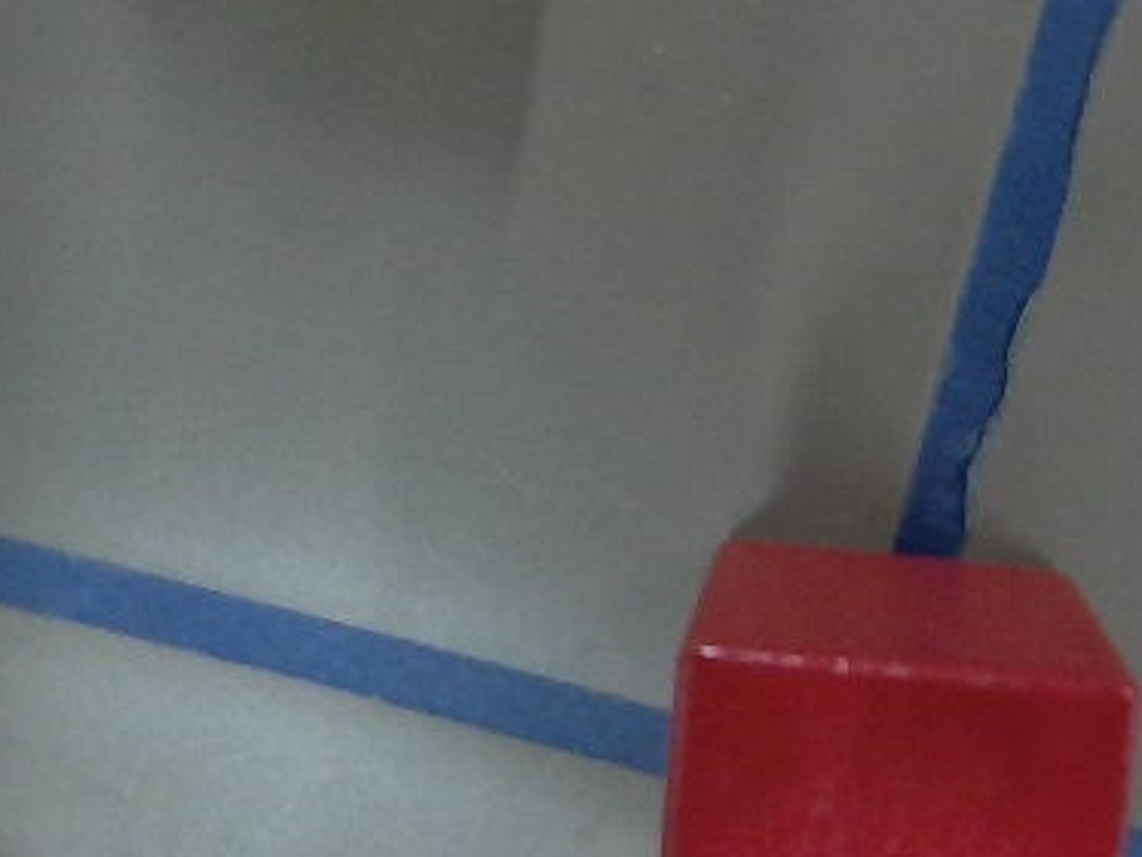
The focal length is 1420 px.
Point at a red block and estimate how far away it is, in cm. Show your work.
Position in the image: (904, 729)
Opposite edges: (669, 799), (1120, 844)
Apparent size = √((1120 − 669)² + (844 − 799)²) = 453 px
Actual size ≈ 4.8 cm
Distance = focal length × actual size / apparent size = 1420 × 4.8 / 453 = 15.0 cm
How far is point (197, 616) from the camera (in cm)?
20.4
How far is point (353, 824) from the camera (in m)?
0.21
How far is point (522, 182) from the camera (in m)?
0.19
